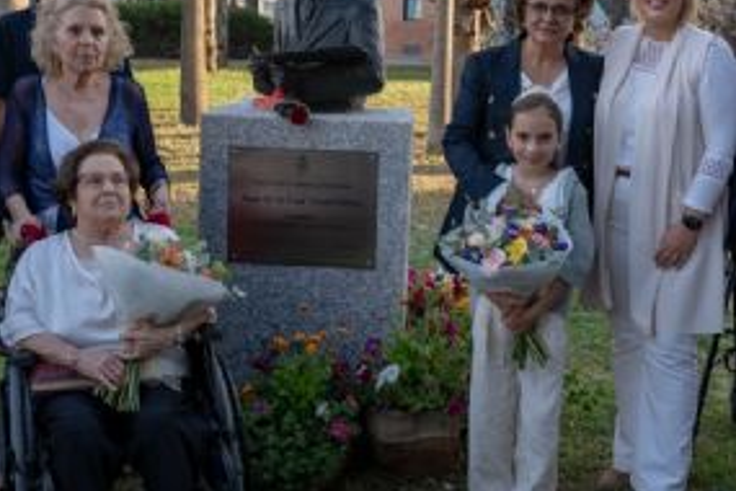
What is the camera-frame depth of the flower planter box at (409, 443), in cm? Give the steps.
Edge pixels: (369, 443), (462, 443)
Physical size parallel to the image plane: about 37.5 cm
Apparent size = 462 - 369 = 93 px
Focal length: about 1150 px
Distance = focal length * physical size / apparent size = 1150 * 37.5 / 93 = 463.7 cm
